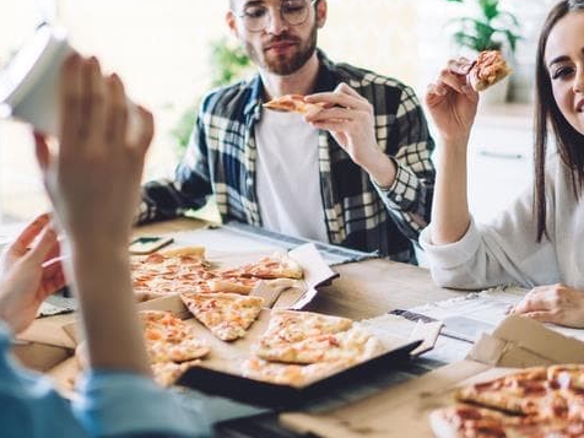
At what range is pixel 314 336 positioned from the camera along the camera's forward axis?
5.46ft

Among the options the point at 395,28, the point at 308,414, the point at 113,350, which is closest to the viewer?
the point at 113,350

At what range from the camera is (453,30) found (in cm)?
458

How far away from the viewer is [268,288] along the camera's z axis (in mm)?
2016

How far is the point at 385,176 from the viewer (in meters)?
2.52

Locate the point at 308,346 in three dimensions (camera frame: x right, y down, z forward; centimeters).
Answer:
(2, 19, 161)

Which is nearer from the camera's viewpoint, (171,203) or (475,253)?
(475,253)

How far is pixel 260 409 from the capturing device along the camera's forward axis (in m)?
1.41

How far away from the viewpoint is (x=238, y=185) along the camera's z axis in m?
2.94

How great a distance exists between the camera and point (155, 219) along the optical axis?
9.17 ft

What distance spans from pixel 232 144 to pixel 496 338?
4.97ft

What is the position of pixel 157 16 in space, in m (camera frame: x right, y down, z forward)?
(-0.81, -1.22, 6.52)

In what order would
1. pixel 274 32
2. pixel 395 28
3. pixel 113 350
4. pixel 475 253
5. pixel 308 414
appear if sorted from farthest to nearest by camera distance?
pixel 395 28, pixel 274 32, pixel 475 253, pixel 308 414, pixel 113 350

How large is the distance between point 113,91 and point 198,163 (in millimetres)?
1938

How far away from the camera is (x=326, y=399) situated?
1.43m

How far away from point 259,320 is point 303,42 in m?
1.20

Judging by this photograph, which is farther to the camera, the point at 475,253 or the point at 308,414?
the point at 475,253

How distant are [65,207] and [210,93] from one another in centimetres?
209

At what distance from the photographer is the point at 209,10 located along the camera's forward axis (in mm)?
6018

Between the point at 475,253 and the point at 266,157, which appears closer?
the point at 475,253

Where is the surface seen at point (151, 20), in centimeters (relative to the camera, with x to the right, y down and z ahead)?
(-86, -121, 658)

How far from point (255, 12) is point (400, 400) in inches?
64.3

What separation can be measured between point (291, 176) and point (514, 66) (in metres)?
1.83
